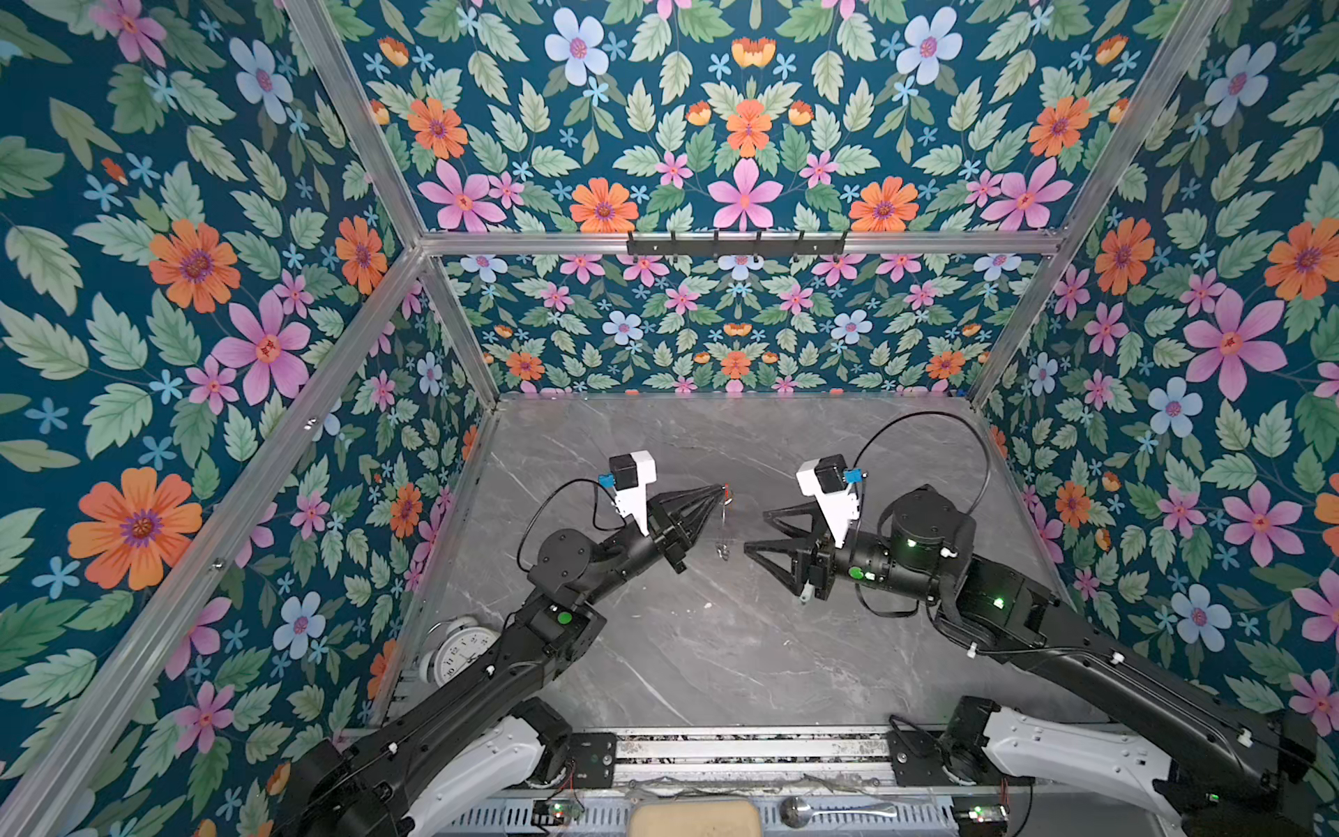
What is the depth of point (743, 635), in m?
0.878
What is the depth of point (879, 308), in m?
1.088
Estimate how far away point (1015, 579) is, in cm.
48.9
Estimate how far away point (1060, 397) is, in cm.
99.3
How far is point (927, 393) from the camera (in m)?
1.274
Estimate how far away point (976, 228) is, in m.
0.945
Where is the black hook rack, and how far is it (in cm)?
(760, 246), 94.0 cm
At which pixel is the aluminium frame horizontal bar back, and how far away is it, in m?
(432, 245), 0.945 m
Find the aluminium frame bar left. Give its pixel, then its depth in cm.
(238, 524), 58.0 cm
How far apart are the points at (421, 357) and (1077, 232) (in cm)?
125.0
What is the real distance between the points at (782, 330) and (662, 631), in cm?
67.2
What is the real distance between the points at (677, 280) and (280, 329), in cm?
64.4
